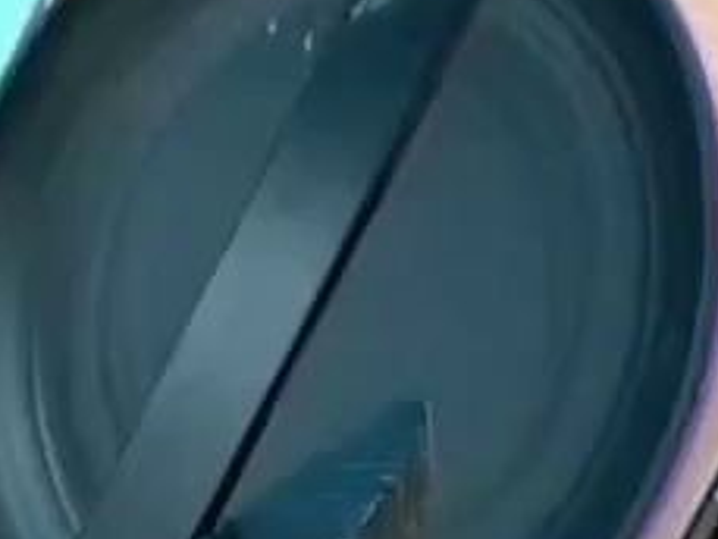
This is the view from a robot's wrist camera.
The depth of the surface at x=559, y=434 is 7.3 inches.
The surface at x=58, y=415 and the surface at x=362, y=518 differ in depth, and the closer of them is the surface at x=362, y=518.
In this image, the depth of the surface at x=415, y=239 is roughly 8.7 inches.
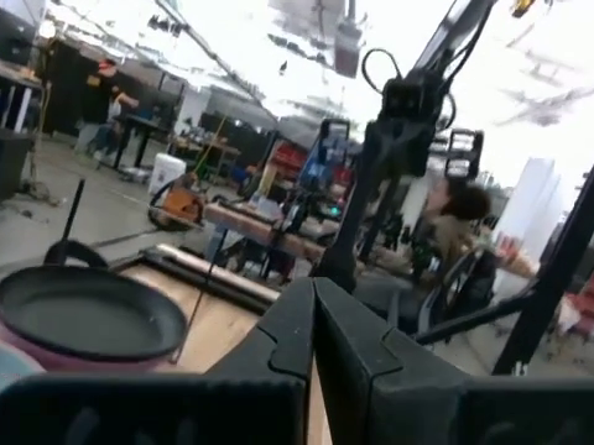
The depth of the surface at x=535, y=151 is 175.0 inches.
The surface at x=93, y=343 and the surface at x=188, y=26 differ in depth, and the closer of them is the surface at x=93, y=343.
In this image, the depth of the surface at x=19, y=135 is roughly 122.1 inches.
